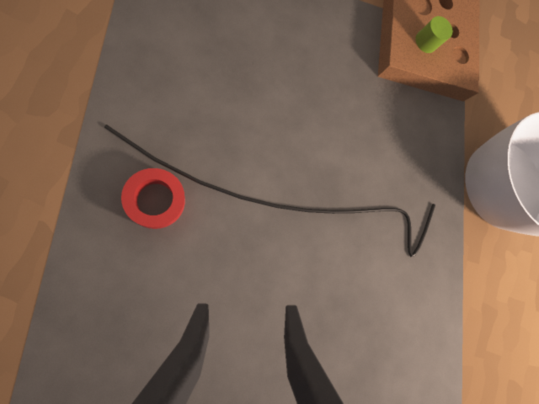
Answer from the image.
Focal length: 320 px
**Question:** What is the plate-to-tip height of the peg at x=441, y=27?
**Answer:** 2.4 cm

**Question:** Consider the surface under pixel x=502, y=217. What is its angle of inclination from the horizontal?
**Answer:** 78°

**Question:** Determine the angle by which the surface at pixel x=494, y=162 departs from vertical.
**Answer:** 7°

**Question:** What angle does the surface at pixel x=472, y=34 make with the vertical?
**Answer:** 90°

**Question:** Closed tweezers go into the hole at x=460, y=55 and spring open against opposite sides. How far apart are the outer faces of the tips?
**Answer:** 2.3 cm

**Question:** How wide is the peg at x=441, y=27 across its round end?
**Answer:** 2.8 cm

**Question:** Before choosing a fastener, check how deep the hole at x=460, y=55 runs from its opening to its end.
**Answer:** 0.5 cm

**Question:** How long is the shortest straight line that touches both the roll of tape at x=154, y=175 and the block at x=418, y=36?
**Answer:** 26.1 cm

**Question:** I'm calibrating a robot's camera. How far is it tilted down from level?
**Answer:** 73°

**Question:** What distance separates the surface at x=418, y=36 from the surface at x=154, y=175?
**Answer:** 32.9 cm

